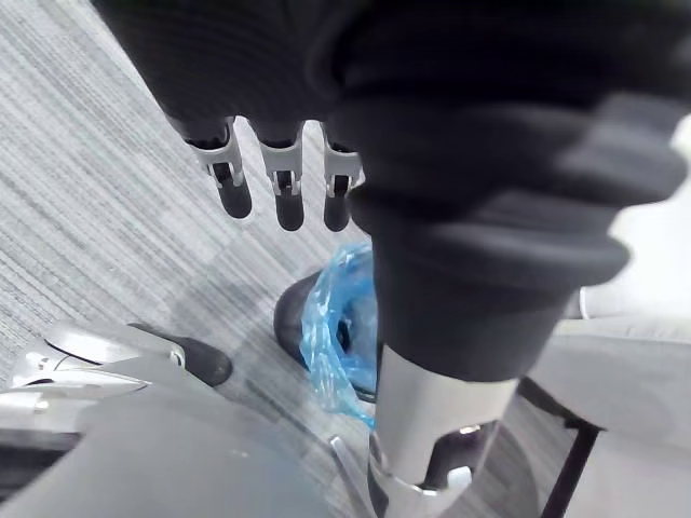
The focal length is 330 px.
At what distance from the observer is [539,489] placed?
2.756ft

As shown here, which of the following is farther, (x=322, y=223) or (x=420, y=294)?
(x=322, y=223)

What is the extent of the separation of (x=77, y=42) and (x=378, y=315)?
26.52 inches

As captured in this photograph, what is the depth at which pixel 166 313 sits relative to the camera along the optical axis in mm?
516

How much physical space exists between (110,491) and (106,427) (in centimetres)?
3.7

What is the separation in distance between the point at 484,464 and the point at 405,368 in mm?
851

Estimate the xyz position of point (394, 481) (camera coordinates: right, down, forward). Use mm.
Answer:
(13, 69, 106)

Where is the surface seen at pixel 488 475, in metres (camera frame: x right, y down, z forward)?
(0.309, 0.479, 0.762)

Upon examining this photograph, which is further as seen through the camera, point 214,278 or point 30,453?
point 214,278

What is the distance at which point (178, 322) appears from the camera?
523 mm

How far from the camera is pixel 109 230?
49.1cm

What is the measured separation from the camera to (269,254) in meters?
0.591

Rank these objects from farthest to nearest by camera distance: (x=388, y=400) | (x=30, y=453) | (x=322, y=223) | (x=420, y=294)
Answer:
(x=322, y=223) > (x=30, y=453) > (x=388, y=400) > (x=420, y=294)

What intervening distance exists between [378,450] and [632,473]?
1076 mm

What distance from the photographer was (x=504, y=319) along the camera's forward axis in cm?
6.5

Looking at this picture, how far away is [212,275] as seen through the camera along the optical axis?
21.53 inches

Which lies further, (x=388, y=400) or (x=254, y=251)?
(x=254, y=251)

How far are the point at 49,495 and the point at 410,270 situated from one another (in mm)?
124

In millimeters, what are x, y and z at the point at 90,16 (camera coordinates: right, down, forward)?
(-401, -380, 491)

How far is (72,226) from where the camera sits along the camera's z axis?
47.3 centimetres

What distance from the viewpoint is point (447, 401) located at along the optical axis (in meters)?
0.080

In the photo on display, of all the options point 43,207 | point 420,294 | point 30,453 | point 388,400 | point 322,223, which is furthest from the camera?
point 322,223

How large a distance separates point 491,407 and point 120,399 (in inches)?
6.73
